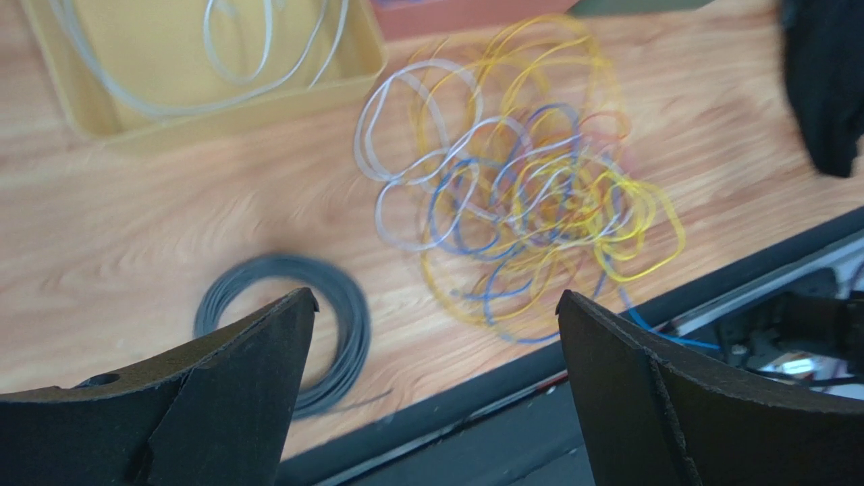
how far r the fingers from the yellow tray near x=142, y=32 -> It measures 29.2 centimetres.
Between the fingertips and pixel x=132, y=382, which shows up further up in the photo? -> In the photo, the fingertips appear further up.
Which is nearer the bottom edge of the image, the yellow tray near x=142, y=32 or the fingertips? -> The fingertips are nearer the bottom of the image than the yellow tray near x=142, y=32.
